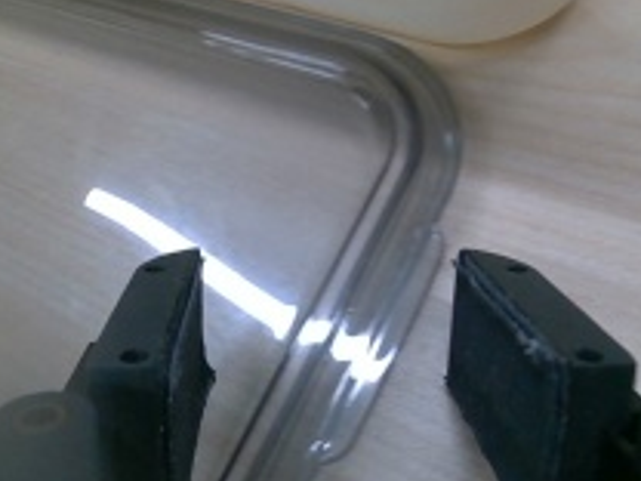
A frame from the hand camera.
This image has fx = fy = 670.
Q1. Which of point (519, 78) and point (608, 300) is at the greater distance from the camera?
A1. point (519, 78)

Q2. Which of point (571, 464) and point (500, 211) is at the greater distance from the camera?
A2. point (500, 211)

Q3. Which of point (469, 288) and point (322, 343) is at the greater distance from the camera?
A3. point (322, 343)

Q4. Where along the depth axis is point (93, 309), counting from the camera?
A4. approximately 12.7 centimeters

Q5. Measure point (322, 343) to point (469, 288), straight line.
A5. approximately 3.6 centimeters

